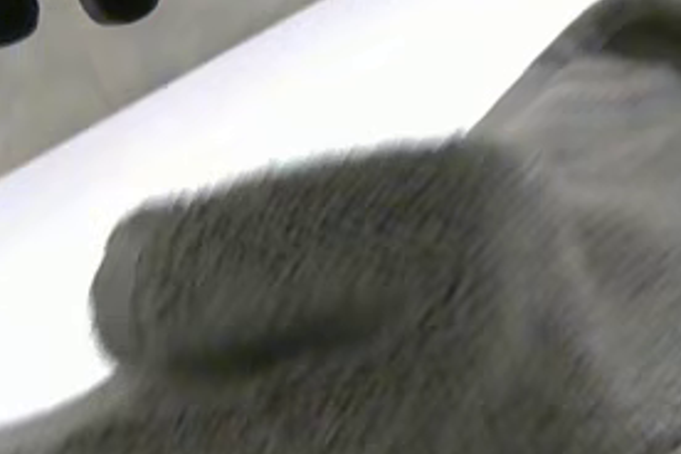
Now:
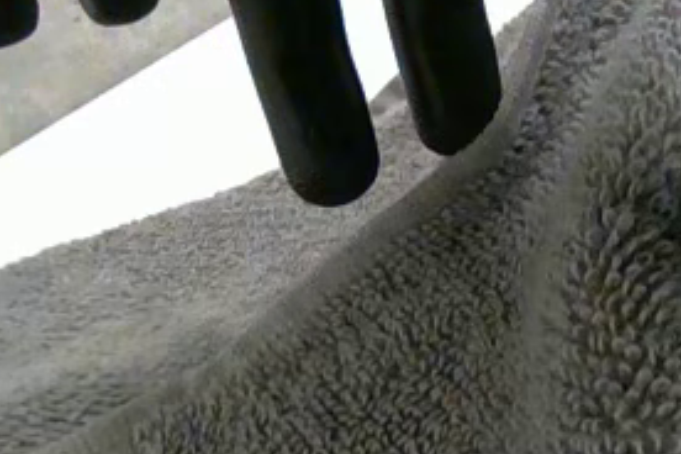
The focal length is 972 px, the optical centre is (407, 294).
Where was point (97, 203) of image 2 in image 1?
[246, 146]
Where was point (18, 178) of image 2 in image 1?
[158, 123]
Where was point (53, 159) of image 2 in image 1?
[190, 106]
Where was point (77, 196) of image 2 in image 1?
[224, 139]
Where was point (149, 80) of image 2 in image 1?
[278, 37]
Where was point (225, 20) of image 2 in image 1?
out of view
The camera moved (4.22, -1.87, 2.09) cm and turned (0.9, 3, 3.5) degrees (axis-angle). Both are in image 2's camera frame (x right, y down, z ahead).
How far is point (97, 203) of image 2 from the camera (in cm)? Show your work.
In image 1: (246, 146)
Lens distortion: small
With the camera's turn undone = (246, 146) rotated by (-0.9, -3, -3.5) degrees = (185, 172)
Disparity in x = 185 - 97 = 88 px
Pixels from centre = 185 - 407 = -222 px
Depth = (focal length * move right - pixels from centre * move ahead) / disparity = (972 * 4.22 - (-222) * 2.09) / 88 = (4101.84 - (-463.98)) / 88 = 4565.82 / 88 = 51.9 cm
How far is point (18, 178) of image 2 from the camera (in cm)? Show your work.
In image 1: (158, 123)
Lens distortion: small
With the camera's turn undone = (158, 123) rotated by (-0.9, -3, -3.5) degrees = (94, 153)
Disparity in x = 94 - 18 = 76 px
Pixels from centre = 94 - 407 = -313 px
Depth = (focal length * move right - pixels from centre * move ahead) / disparity = (972 * 4.22 - (-313) * 2.09) / 76 = (4101.84 - (-654.17)) / 76 = 4756.01 / 76 = 62.6 cm
